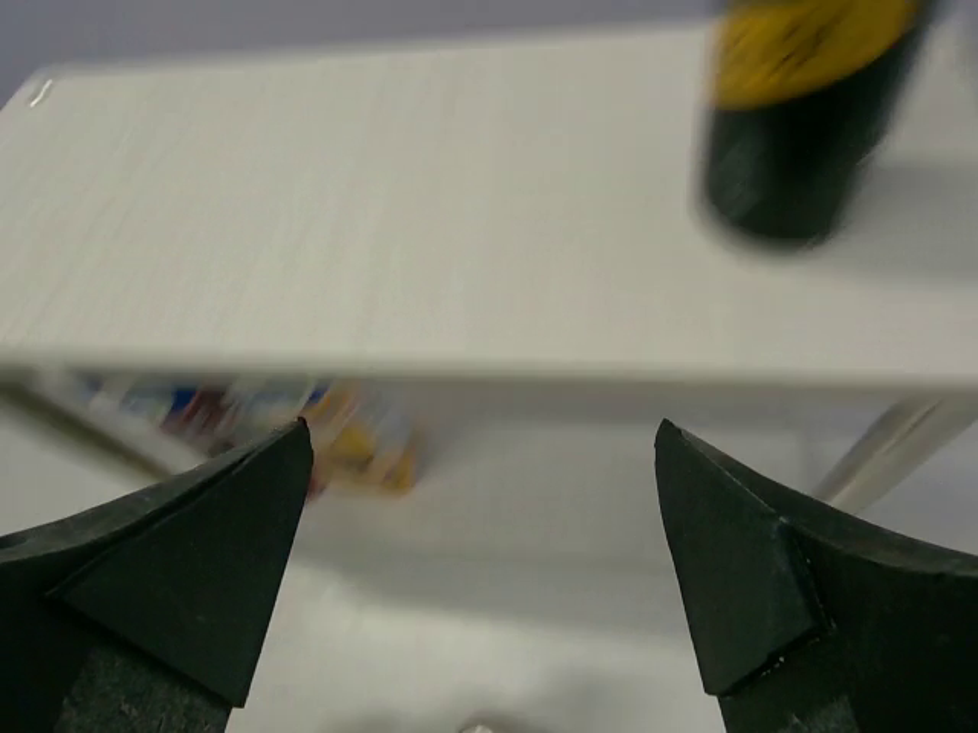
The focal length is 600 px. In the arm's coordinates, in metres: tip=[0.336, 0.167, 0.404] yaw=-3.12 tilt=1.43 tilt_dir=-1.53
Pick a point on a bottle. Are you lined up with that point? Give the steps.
Bottle: at (810, 77)
Spot straight below the gripper: (579, 642)
Gap right in the image ≈ 0.090 m
Gap up in the image ≈ 0.077 m
Image right, in the arm's axes = (cos(yaw), sin(yaw)) = (cos(-3.12), sin(-3.12)) = (-1.000, -0.022)
Image up, in the arm's axes = (-sin(yaw), cos(yaw)) = (0.022, -1.000)
Move = gap right × image right + gap up × image up = 0.090 × (-1.000, -0.022) + 0.077 × (0.022, -1.000) = (-0.088, -0.079) m
New position = tip + move = (0.336, 0.167) + (-0.088, -0.079) = (0.248, 0.088) m
Distance to move = √((-0.088)² + (-0.079)²) = 0.118 m
Lined up (within 0.02 m)? 0.118 ≥ 0.02, so no
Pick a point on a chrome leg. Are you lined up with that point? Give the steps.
Chrome leg: at (914, 428)
Spot straight below the gripper: (579, 642)
Gap right in the image ≈ 0.150 m
Gap up in the image ≈ 0.037 m
Image right, in the arm's axes = (cos(yaw), sin(yaw)) = (cos(-3.12), sin(-3.12)) = (-1.000, -0.022)
Image up, in the arm's axes = (-sin(yaw), cos(yaw)) = (0.022, -1.000)
Move = gap right × image right + gap up × image up = 0.150 × (-1.000, -0.022) + 0.037 × (0.022, -1.000) = (-0.149, -0.040) m
New position = tip + move = (0.336, 0.167) + (-0.149, -0.040) = (0.187, 0.127) m
Distance to move = √((-0.149)² + (-0.040)²) = 0.154 m
Lined up (within 0.02 m)? 0.154 ≥ 0.02, so no
